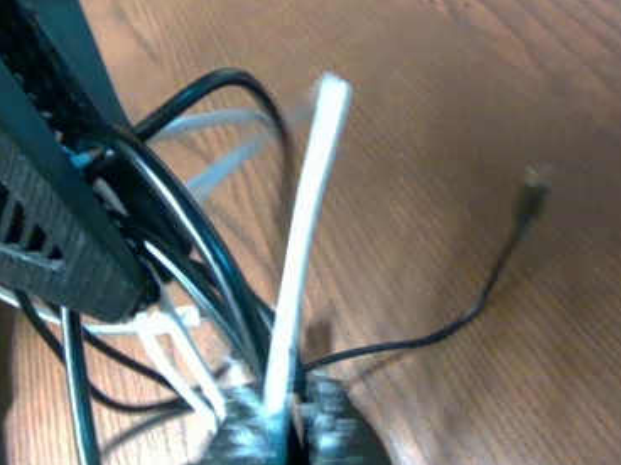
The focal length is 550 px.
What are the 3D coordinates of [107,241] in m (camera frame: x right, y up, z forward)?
(-0.036, -0.002, 0.096)

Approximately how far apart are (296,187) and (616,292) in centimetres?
17.8

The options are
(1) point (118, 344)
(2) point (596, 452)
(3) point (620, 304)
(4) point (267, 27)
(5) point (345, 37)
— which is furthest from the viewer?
(4) point (267, 27)

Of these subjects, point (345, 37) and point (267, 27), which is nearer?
point (345, 37)

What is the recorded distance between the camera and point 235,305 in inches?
3.94

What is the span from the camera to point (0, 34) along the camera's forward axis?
0.328ft

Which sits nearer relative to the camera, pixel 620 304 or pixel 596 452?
pixel 596 452

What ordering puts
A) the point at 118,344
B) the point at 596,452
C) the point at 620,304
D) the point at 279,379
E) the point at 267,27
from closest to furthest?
the point at 279,379, the point at 596,452, the point at 620,304, the point at 118,344, the point at 267,27

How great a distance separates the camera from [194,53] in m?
0.455

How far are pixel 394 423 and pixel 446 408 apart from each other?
0.078 ft

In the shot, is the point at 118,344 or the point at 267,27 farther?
the point at 267,27

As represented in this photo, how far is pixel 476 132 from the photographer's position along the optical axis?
305 millimetres

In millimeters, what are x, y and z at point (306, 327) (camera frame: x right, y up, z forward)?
(-3, -50, 284)

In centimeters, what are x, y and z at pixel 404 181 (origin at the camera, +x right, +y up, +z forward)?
(5.1, 2.8, 30.8)

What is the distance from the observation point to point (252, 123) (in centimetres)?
38.1

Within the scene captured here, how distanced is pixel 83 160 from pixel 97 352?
0.863 ft

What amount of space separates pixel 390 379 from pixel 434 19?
0.238 meters

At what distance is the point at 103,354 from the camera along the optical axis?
13.01 inches

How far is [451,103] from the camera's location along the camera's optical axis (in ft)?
1.058

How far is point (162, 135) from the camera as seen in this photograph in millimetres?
415

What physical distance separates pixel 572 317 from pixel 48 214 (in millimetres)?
218

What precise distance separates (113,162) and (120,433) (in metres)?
0.240

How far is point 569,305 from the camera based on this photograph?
24.1 cm
